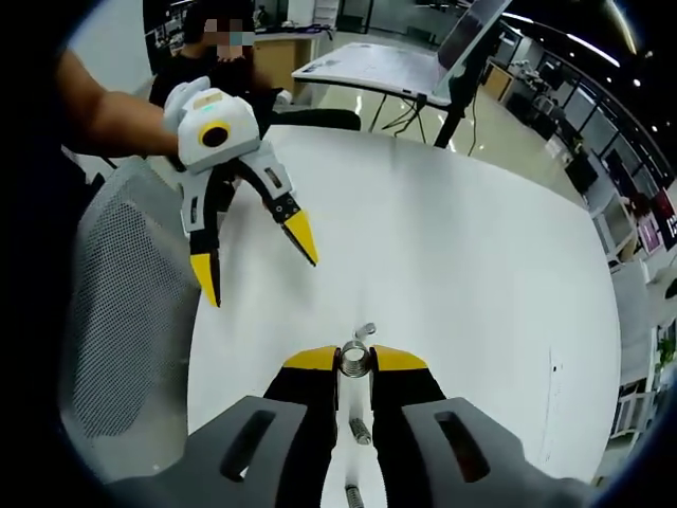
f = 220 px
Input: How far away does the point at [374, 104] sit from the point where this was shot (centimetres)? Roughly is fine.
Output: 202 centimetres
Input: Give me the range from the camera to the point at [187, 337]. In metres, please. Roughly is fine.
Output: 0.24 metres
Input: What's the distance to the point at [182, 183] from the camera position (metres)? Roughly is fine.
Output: 0.17 metres
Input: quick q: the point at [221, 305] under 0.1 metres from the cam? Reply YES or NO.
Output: NO
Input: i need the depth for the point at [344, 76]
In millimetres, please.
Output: 279 millimetres
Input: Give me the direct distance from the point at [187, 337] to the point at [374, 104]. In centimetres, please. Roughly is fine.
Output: 251 centimetres
